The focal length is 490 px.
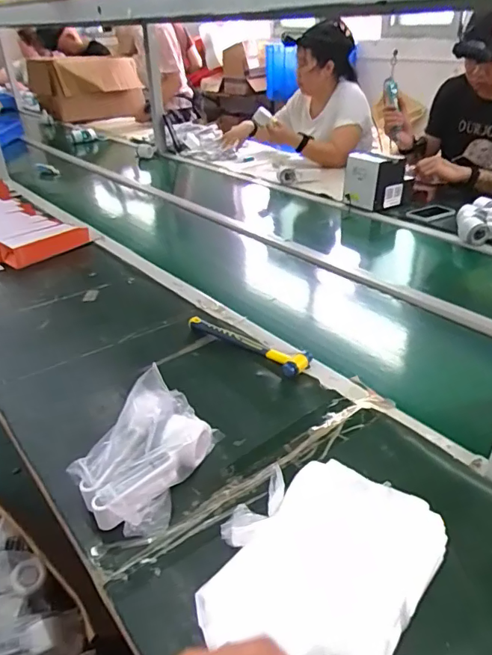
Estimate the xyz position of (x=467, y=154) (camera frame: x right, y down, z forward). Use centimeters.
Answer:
(77.2, -59.9, 170.6)

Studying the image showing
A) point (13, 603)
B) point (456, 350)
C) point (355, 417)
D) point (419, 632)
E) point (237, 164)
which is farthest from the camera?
point (456, 350)

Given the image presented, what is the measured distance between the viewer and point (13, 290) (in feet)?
3.496

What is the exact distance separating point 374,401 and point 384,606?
0.332m

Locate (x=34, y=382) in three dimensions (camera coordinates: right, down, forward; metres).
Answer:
(-0.333, 0.088, 0.770)

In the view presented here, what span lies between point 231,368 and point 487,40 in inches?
47.93

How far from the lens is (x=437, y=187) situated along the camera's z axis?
155.8cm

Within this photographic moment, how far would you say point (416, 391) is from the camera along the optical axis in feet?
8.143

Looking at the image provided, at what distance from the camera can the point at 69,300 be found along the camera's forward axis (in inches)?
39.93

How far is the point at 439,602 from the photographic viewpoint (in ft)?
1.472

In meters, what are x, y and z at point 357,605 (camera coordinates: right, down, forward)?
(0.097, 0.240, 0.410)

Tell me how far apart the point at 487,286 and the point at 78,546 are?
5.451 ft

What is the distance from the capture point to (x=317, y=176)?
179.4 cm

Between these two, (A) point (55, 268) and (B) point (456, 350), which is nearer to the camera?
(A) point (55, 268)

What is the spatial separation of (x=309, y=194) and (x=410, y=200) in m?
0.328

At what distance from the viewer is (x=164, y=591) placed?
48.3cm

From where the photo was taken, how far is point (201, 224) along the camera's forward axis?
1.620 m

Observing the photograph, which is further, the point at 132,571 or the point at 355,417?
the point at 355,417

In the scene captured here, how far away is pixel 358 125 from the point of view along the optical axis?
1920 mm

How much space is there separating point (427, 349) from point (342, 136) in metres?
1.126

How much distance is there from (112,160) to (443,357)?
1.955 m

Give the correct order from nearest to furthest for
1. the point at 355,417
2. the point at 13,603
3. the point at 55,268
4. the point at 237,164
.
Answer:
the point at 355,417 < the point at 13,603 < the point at 55,268 < the point at 237,164

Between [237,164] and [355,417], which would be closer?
[355,417]
